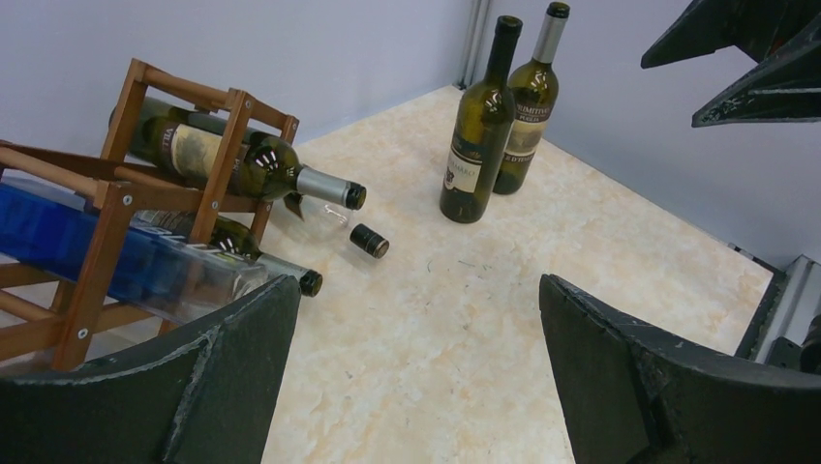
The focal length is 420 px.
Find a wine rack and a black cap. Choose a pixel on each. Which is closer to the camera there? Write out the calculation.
Wine rack: at (127, 188), depth ≈ 30.6 cm
Black cap: at (366, 239), depth ≈ 54.9 cm
Comparison: 30.6 < 54.9
Closer: wine rack
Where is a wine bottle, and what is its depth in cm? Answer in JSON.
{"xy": [178, 134], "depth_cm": 43.9}
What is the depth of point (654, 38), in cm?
69.0
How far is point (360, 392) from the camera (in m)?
0.455
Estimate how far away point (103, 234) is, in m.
0.296
